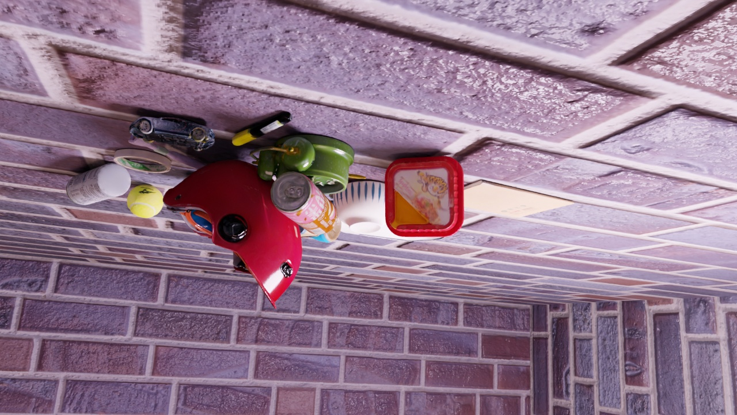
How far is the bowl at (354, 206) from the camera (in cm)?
94.0
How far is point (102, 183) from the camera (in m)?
0.92
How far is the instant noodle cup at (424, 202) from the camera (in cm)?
80.4
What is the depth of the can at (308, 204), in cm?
74.5
